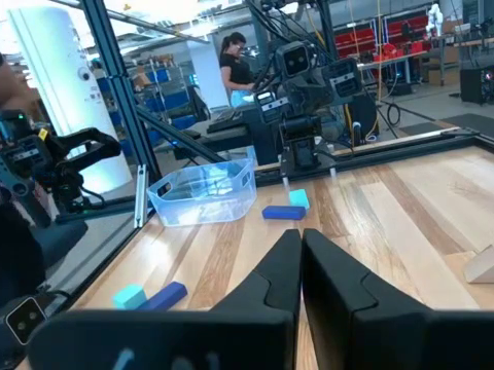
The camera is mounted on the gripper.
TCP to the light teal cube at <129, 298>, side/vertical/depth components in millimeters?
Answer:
left by 181, down by 210 and forward by 232
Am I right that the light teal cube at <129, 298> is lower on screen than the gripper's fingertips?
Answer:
yes
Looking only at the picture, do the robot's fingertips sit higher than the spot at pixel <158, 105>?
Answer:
no
